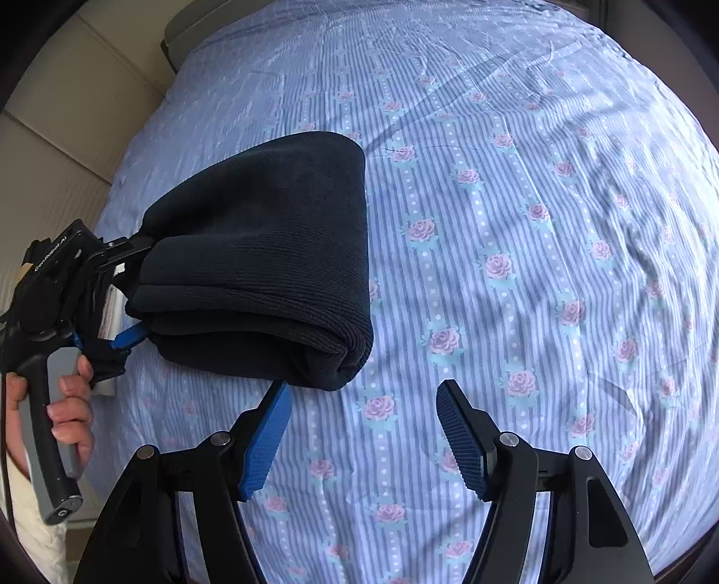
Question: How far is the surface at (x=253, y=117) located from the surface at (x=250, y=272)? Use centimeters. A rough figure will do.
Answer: 34

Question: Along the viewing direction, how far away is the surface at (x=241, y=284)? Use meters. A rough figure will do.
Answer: 0.14

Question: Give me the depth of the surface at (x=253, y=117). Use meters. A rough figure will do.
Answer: 0.32

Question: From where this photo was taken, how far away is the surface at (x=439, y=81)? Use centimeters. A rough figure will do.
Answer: 24

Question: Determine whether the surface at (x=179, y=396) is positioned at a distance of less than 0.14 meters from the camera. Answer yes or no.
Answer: No.

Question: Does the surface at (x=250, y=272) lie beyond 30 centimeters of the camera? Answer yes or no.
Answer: No.

